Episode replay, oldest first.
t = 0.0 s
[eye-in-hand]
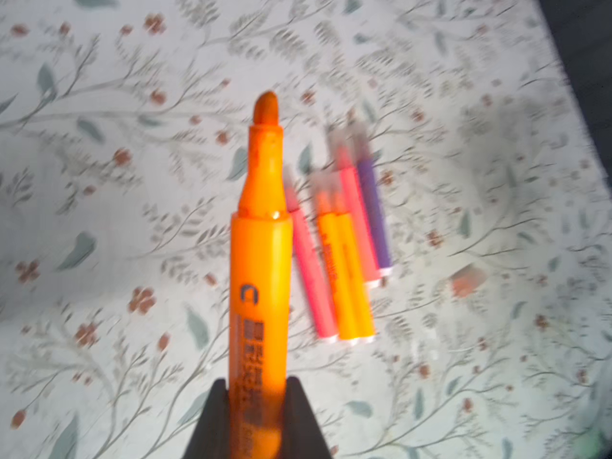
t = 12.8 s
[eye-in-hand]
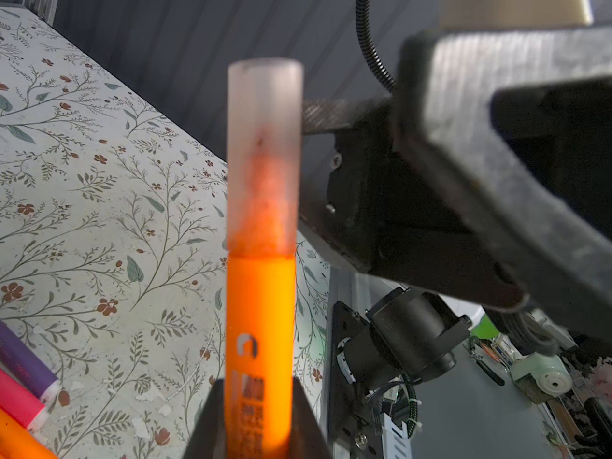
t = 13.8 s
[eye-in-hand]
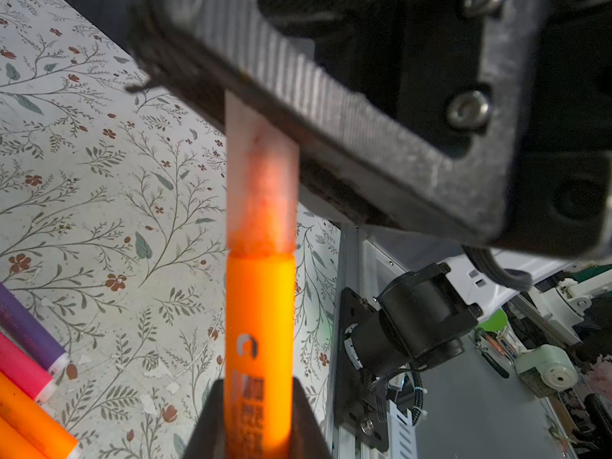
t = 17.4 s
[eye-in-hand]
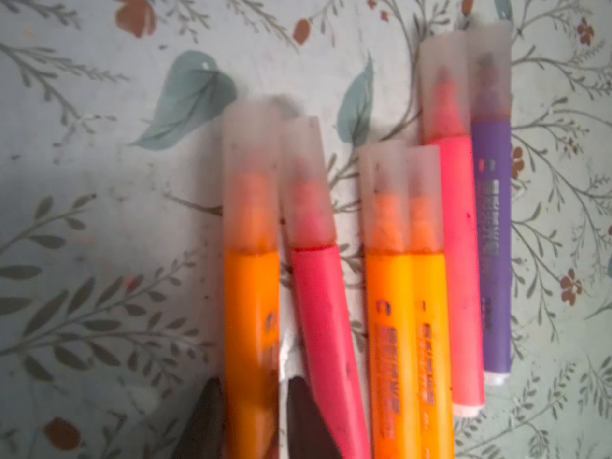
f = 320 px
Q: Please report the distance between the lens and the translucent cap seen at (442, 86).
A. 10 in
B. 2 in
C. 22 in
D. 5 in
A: D
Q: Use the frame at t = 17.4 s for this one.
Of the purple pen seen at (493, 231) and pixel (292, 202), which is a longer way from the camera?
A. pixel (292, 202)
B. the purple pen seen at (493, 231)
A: B
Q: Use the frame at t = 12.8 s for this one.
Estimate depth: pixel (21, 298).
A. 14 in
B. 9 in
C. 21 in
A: B
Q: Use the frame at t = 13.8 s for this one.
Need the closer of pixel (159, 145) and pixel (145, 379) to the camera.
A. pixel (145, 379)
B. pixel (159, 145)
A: A
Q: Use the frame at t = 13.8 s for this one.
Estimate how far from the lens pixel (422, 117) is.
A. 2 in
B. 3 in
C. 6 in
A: B
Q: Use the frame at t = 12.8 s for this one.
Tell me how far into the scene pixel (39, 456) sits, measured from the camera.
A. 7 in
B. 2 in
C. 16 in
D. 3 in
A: A
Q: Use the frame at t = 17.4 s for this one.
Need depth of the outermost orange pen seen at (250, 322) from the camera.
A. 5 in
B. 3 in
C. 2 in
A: B
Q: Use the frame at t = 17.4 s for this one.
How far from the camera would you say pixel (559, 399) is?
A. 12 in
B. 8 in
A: B
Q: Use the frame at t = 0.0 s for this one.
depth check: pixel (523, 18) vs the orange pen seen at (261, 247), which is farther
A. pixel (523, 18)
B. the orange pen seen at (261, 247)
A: A
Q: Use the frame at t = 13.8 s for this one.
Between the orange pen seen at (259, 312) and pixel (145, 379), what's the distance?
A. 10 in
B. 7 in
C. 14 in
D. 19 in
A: A
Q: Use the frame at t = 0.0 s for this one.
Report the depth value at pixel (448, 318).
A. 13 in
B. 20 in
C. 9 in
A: A
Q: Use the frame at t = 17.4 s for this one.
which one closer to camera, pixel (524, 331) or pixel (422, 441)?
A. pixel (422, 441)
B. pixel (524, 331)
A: A
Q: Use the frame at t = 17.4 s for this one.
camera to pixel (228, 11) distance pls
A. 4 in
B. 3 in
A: A
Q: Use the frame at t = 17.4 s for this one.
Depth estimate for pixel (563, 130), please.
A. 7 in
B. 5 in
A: A
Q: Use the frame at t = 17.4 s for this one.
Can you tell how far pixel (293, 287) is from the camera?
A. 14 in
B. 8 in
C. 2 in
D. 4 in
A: D
